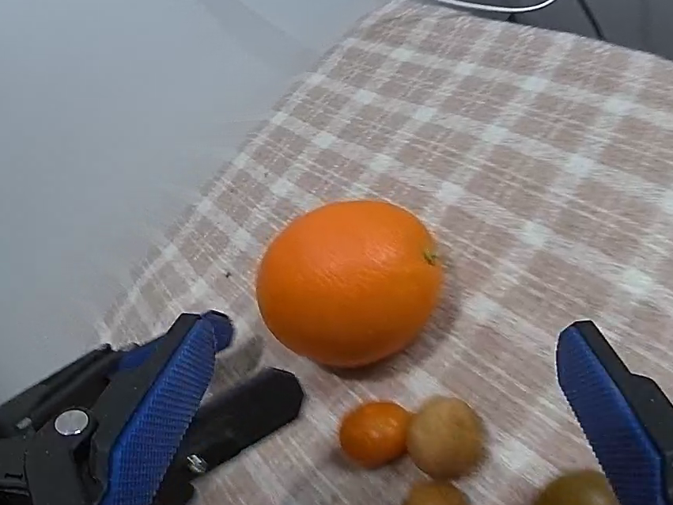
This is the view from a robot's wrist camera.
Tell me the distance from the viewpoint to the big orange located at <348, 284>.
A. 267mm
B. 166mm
B.

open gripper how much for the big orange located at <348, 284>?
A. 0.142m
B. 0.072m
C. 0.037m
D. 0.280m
B.

